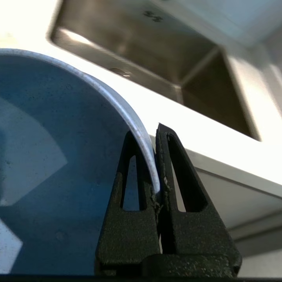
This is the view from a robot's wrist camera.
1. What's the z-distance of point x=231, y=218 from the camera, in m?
Approximately 0.759 m.
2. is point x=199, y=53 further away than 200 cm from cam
No
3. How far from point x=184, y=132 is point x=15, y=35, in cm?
Roughly 33.1 cm.
